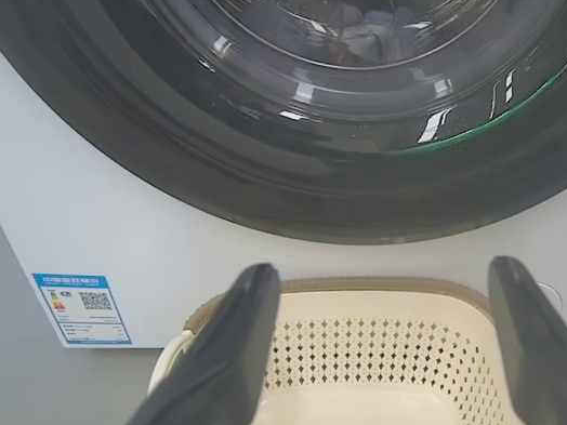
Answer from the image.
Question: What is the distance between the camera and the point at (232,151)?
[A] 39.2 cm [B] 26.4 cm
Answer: [A]

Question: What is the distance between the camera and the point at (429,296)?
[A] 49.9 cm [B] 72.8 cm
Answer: [A]

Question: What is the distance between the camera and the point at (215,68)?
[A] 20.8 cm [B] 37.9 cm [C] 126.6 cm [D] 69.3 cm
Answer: [B]

